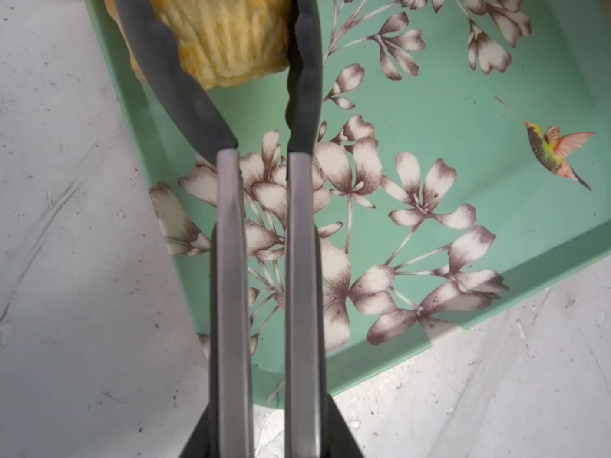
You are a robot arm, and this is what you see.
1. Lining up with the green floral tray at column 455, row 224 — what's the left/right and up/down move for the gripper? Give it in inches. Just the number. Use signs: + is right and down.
4.4, -0.7
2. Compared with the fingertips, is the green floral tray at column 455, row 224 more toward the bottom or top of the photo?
top
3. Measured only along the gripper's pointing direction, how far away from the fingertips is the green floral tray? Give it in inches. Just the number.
4.0
